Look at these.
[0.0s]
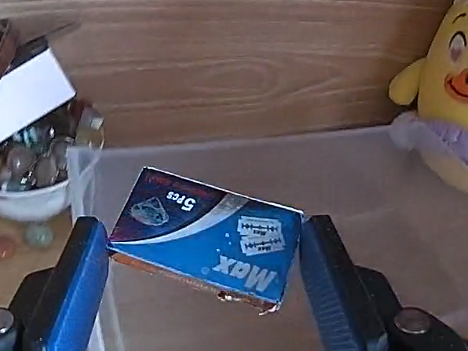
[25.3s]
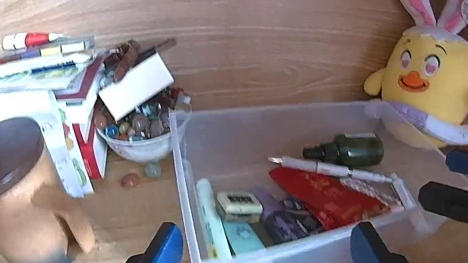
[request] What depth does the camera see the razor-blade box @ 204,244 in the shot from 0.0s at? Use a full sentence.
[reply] From the lens, the razor-blade box @ 204,244 in the shot from 0.0s is about 114 millimetres away.
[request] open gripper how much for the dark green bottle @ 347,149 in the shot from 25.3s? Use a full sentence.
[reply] The physical width of the dark green bottle @ 347,149 in the shot from 25.3s comes out to 36 millimetres.
